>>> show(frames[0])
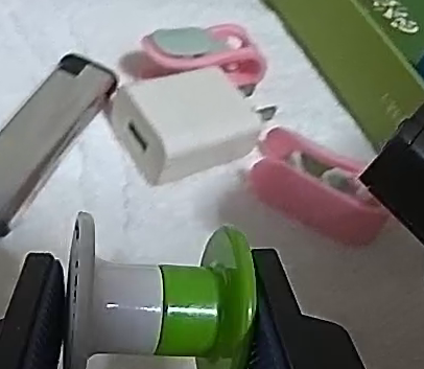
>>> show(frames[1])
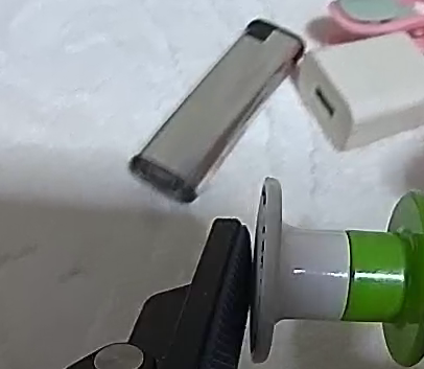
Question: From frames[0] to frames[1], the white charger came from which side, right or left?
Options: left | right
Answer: left

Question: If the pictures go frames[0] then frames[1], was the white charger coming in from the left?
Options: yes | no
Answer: yes

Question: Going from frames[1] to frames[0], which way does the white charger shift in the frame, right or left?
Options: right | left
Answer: left

